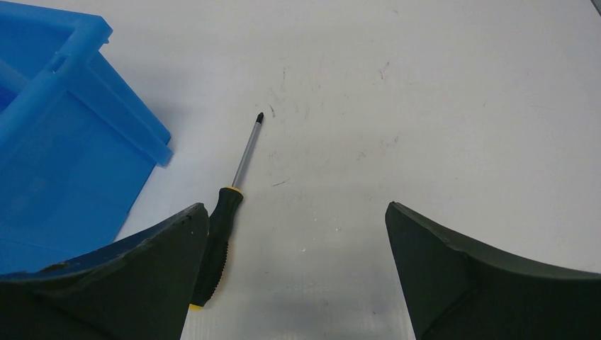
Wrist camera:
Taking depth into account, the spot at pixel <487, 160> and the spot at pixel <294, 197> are 14.5 cm apart.
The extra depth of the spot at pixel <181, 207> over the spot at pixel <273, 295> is 3.5 cm.
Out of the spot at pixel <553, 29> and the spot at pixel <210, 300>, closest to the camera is the spot at pixel <210, 300>.
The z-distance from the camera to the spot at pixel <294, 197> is 23.0 cm.
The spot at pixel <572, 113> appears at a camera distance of 23.1 cm.
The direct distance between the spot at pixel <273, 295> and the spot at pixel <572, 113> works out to 25.9 cm.
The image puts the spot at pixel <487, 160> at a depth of 22.3 cm.
